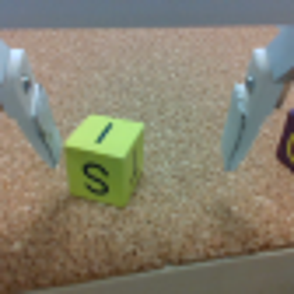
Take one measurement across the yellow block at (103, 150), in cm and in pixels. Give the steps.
Actual size ≈ 4.7 cm
Endpoints: (103, 117), (103, 201)
Size in the image = 201 − 117 = 84 px
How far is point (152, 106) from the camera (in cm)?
29.6
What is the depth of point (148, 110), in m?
0.292
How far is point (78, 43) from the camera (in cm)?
40.1
